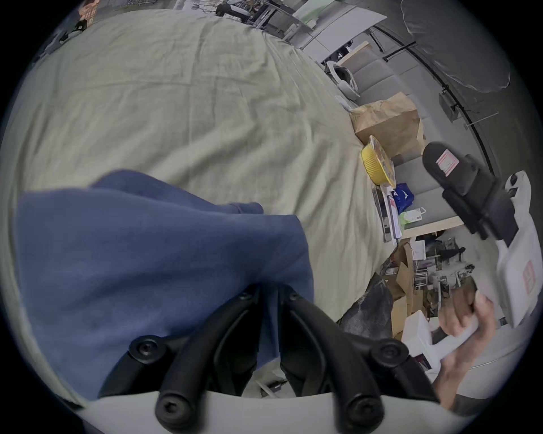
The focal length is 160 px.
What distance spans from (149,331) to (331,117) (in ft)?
1.739

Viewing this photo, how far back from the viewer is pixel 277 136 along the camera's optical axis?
213mm

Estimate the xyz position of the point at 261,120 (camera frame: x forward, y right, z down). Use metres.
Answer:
(0.203, -0.015, -0.140)

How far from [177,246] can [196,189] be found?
0.189 ft

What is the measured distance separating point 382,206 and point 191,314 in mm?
528

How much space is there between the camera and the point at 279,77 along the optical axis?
0.285m

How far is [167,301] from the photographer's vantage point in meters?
0.083

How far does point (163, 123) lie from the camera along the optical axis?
121 millimetres

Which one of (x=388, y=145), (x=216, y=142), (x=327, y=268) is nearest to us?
(x=216, y=142)

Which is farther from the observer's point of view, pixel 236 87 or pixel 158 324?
pixel 236 87

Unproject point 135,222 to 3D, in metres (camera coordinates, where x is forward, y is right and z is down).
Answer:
(0.079, -0.088, 0.003)

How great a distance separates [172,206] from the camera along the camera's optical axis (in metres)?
0.101

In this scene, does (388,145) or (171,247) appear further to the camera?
(388,145)

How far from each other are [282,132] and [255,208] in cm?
13.9

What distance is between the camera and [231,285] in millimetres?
110

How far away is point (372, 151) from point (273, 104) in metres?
0.328

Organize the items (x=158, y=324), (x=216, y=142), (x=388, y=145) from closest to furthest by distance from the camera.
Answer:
1. (x=158, y=324)
2. (x=216, y=142)
3. (x=388, y=145)

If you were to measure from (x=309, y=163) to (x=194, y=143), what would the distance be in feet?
0.558

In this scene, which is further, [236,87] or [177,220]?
[236,87]

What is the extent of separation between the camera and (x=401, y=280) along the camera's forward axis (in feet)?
3.380

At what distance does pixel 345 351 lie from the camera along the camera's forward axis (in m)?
0.043

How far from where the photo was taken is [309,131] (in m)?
0.272

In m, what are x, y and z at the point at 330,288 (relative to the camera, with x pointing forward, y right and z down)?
(0.201, 0.082, 0.099)
